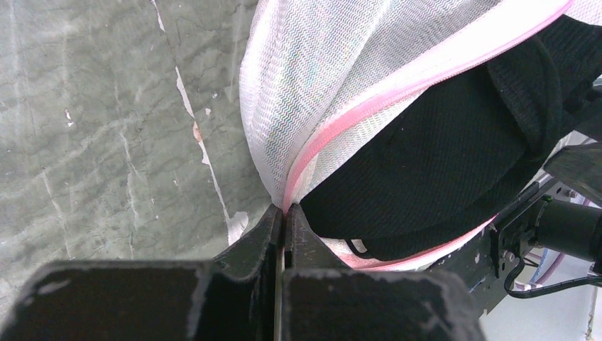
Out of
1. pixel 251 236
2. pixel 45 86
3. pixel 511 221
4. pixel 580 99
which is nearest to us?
pixel 251 236

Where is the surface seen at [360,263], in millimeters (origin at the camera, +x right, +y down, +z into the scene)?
(29, 43, 146)

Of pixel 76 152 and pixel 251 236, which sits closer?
pixel 251 236

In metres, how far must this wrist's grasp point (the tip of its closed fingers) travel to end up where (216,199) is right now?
0.044

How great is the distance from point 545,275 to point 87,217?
580 mm

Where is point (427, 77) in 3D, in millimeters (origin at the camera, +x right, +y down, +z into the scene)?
(44, -33, 105)

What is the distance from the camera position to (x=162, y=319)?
3.0 centimetres

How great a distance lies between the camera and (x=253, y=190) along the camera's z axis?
0.589 ft

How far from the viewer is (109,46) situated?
0.430ft

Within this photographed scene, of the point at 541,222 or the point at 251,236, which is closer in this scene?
the point at 251,236

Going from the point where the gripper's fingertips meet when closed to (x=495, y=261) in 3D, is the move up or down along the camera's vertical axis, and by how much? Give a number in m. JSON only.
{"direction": "down", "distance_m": 0.086}

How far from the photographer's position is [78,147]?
0.131 m

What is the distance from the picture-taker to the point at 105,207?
0.460ft

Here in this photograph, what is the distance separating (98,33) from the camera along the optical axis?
12.8 cm

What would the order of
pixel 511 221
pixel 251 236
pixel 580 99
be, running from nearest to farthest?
pixel 251 236
pixel 580 99
pixel 511 221

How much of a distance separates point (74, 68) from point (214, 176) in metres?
0.077

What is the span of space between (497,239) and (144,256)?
1.164 feet

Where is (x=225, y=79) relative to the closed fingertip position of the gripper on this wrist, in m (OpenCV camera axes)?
(-0.033, -0.066, 0.010)

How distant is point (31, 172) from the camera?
0.124 metres

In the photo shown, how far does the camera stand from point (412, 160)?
142 millimetres

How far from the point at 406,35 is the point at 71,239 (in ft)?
0.538

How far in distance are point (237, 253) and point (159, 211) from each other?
0.088 metres

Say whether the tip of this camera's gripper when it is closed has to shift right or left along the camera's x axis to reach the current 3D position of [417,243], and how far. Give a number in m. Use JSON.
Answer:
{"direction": "right", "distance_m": 0.061}

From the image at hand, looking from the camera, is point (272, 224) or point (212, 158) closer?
point (272, 224)

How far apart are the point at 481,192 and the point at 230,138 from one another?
127 millimetres

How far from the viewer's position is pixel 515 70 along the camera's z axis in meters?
0.137

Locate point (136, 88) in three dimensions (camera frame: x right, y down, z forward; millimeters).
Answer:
(-75, -38, 139)
